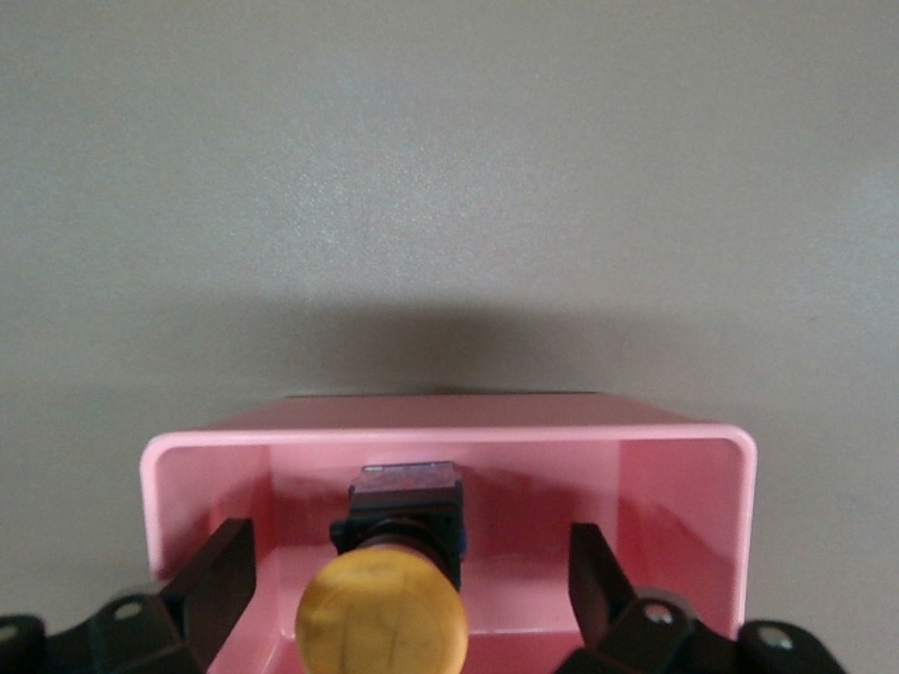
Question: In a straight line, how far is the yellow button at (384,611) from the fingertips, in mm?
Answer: ~48mm

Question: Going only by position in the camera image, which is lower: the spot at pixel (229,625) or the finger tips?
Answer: the spot at pixel (229,625)

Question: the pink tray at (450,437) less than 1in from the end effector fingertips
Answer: no

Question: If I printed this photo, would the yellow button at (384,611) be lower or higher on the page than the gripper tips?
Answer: lower

